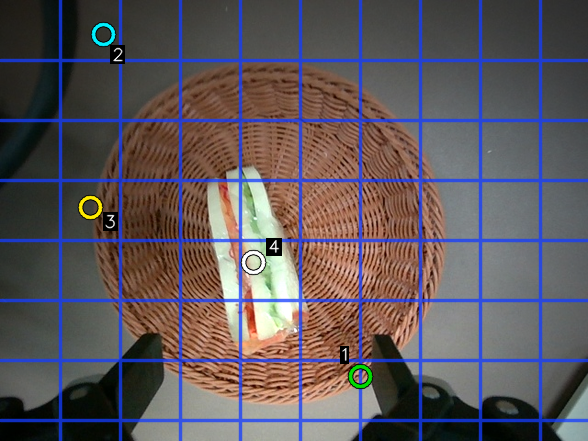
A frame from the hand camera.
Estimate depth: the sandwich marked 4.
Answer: about 25.3cm
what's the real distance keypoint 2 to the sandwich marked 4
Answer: about 25.6cm
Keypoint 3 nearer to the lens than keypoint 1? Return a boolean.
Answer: false
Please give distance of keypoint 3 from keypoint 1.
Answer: about 30.5cm
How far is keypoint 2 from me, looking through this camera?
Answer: about 32.1cm
